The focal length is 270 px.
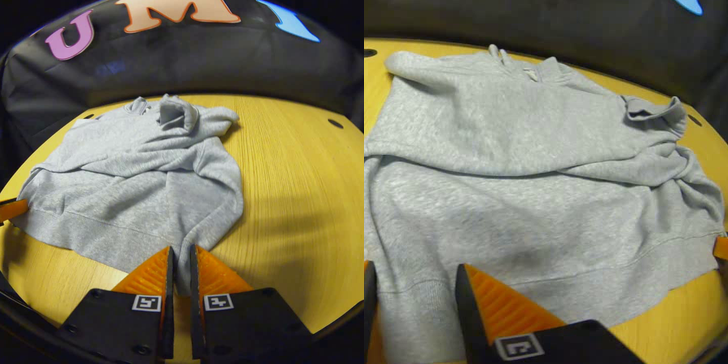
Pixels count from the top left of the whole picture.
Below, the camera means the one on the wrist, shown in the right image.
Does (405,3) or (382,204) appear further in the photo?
(405,3)

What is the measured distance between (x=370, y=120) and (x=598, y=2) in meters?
0.563

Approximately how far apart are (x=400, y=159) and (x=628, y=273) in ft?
0.630

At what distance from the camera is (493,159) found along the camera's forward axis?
19.2 centimetres

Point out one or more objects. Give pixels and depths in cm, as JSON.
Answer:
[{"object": "grey garment", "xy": [519, 193], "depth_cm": 18.9}]

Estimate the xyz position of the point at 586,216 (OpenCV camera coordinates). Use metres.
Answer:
(0.032, 0.029, 0.193)

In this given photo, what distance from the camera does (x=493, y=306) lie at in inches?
3.85

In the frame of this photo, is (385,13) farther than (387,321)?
Yes

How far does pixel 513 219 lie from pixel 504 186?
0.113 ft

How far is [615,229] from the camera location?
0.196 m

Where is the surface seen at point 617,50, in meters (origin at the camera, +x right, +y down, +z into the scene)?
(0.216, -0.339, 0.559)

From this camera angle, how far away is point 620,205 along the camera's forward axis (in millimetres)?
216

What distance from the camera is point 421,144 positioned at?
181 millimetres

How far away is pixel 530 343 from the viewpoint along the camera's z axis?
0.070 metres

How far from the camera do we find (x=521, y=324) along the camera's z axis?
8.7cm

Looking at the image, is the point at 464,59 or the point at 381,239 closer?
the point at 381,239

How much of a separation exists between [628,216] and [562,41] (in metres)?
0.490

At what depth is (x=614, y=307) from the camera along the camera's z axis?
0.148m
